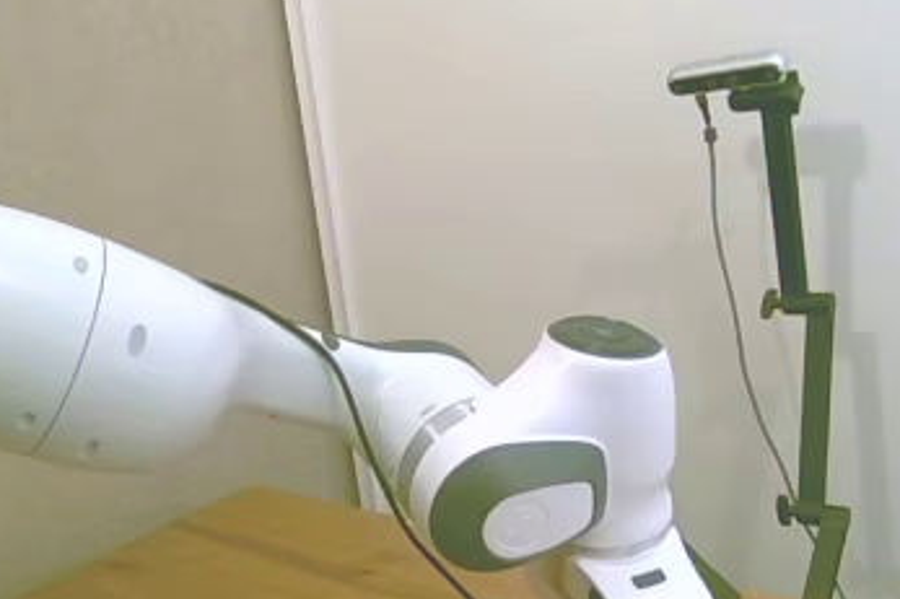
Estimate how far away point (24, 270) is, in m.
0.422
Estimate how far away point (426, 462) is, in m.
0.579
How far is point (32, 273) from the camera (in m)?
0.424
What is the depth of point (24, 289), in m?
0.420
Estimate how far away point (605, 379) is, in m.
0.573
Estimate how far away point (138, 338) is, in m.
0.439
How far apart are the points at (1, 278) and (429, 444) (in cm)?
25.9
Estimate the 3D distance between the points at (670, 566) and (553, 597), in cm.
13.4
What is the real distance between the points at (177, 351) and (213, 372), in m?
0.023
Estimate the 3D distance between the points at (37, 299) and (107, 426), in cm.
6.3
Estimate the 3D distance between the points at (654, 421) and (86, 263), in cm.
33.0
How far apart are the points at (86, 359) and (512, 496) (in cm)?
23.9
